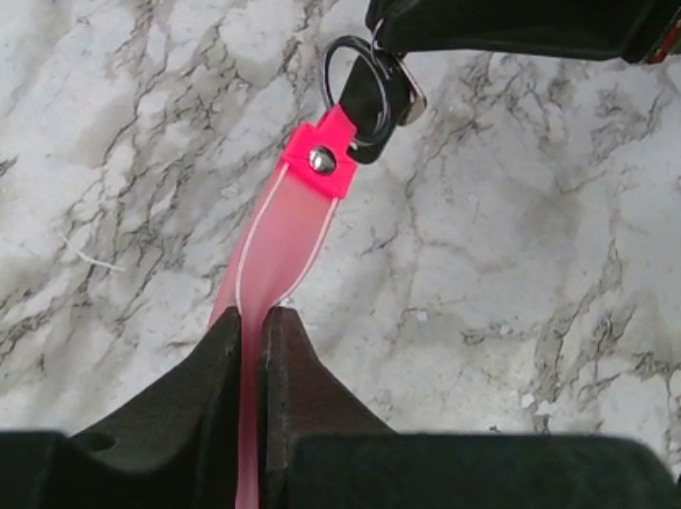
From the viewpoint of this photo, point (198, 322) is 0.314 m away.
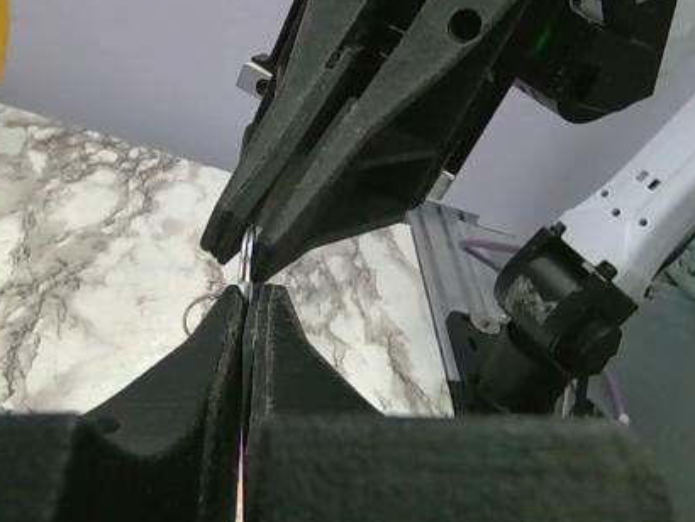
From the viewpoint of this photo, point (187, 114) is 0.723 m away.
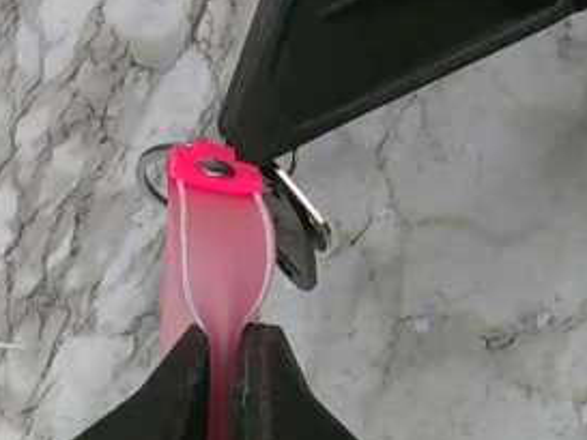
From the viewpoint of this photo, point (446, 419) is 0.307 m away.
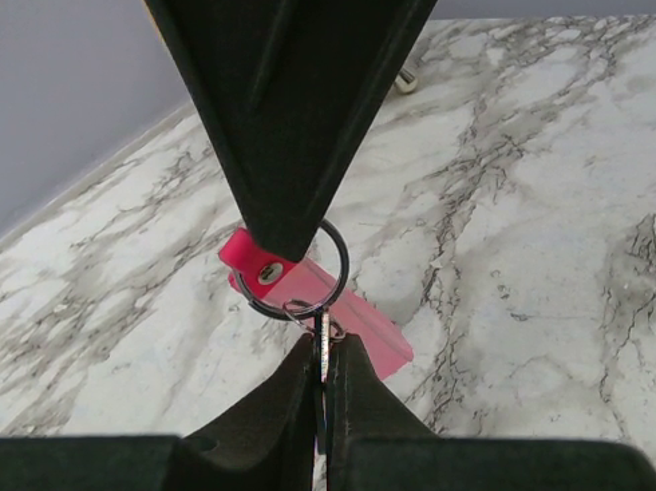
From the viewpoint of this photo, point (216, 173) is 0.494 m away.
